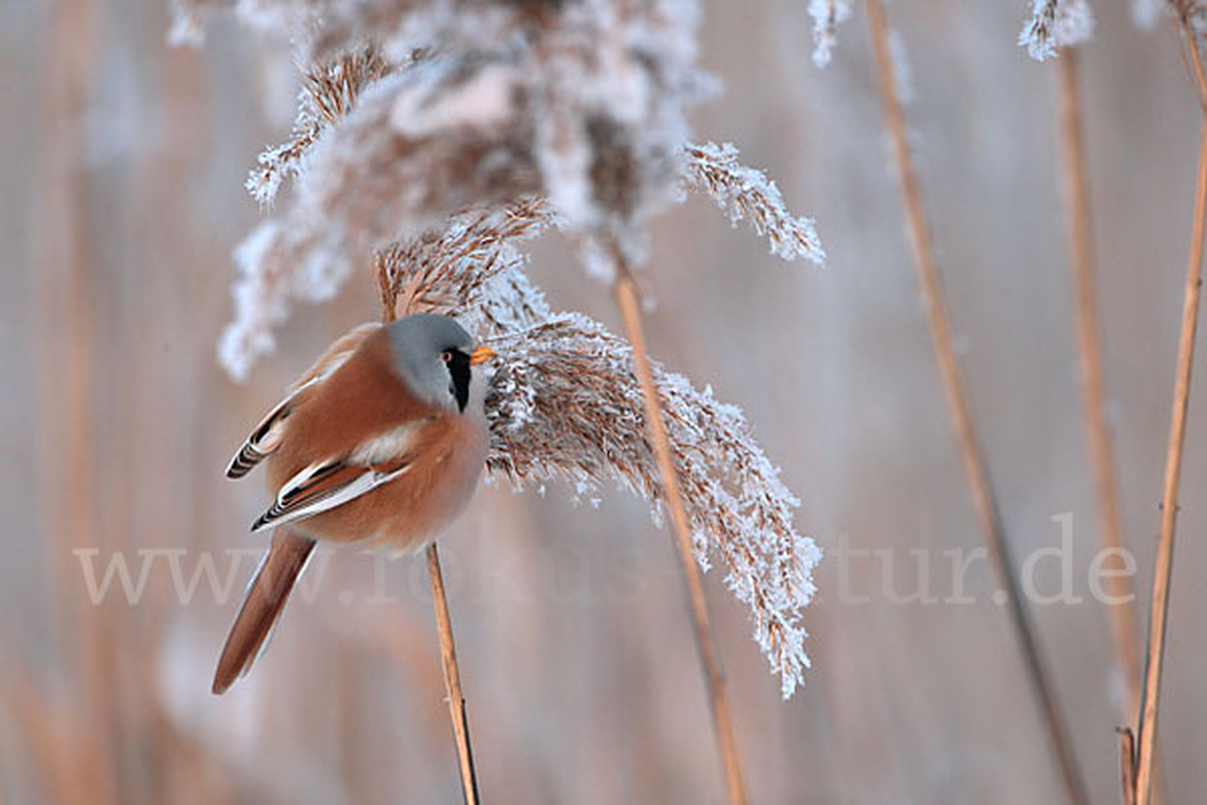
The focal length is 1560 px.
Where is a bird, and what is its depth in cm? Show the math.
Position in the image: (363, 459)
Endpoints: (214, 693), (459, 327)
Span in pixels = √((459 − 214)² + (693 − 327)²) = 440 px
Actual span ≈ 15.6 cm
Depth = focal length × actual span / span in pixels = 1560 × 15.6 / 440 = 55.3 cm
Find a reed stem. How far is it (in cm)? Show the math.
Position in the image: (1095, 369)
Endpoints: (1065, 49), (1125, 713)
Span in pixels = √((1125 − 1065)² + (713 − 49)²) = 667 px
Actual span ≈ 21.1 cm
Depth = focal length × actual span / span in pixels = 1560 × 21.1 / 667 = 49.3 cm
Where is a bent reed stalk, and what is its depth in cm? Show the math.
Position in the image: (441, 612)
Endpoints: (381, 262), (473, 801)
Span in pixels = √((473 − 381)² + (801 − 262)²) = 547 px
Actual span ≈ 16.8 cm
Depth = focal length × actual span / span in pixels = 1560 × 16.8 / 547 = 47.9 cm
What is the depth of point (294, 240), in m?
0.391
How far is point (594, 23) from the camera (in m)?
0.376
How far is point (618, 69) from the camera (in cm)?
36.9
